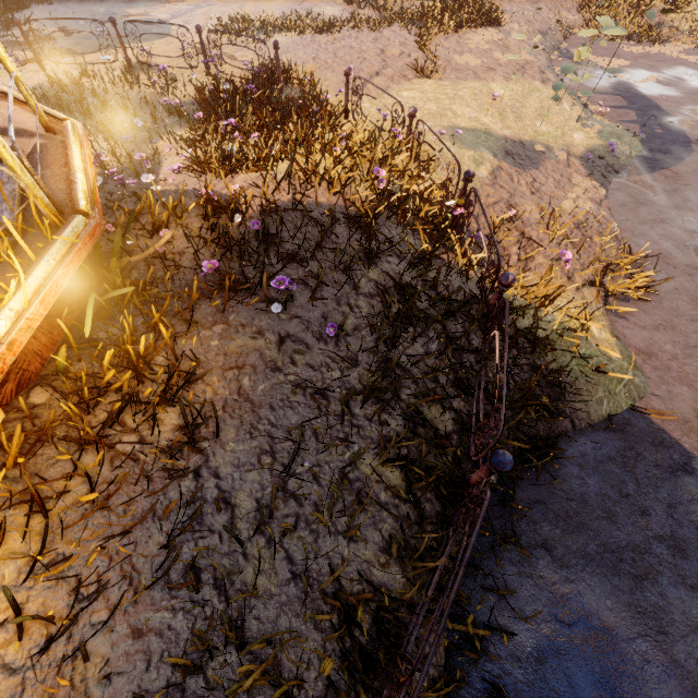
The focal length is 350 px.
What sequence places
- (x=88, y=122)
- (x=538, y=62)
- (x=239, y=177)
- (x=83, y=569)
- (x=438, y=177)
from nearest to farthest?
(x=83, y=569) < (x=239, y=177) < (x=438, y=177) < (x=88, y=122) < (x=538, y=62)

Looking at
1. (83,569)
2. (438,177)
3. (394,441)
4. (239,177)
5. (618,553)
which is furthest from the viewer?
(438,177)

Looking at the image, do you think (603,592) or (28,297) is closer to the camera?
(28,297)

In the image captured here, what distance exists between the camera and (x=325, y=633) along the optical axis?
95.2 inches

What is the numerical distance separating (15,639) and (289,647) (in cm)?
160

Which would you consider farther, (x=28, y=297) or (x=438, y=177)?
(x=438, y=177)

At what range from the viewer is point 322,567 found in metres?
2.57

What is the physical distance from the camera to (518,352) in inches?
157

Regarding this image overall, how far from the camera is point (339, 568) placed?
262 centimetres

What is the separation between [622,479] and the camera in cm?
395

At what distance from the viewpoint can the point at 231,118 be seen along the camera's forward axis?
21.9 feet

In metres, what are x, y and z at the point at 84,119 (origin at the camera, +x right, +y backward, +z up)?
(-5.59, -7.38, 4.85)

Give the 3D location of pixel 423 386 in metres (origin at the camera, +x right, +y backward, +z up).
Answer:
(0.79, -3.69, -0.40)

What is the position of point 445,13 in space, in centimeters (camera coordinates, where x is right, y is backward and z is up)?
(309, -1117, 1074)

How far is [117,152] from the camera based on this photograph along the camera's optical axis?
7133 millimetres

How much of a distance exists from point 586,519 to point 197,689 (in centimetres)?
379

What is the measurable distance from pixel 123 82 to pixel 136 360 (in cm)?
825

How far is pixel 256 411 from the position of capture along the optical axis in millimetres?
3391

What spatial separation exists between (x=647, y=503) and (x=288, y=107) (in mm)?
8785

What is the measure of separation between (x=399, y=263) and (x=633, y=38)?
16.4 m

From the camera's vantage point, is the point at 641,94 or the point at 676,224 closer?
the point at 676,224

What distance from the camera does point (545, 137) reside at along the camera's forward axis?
805 cm

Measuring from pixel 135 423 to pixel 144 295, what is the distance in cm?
198
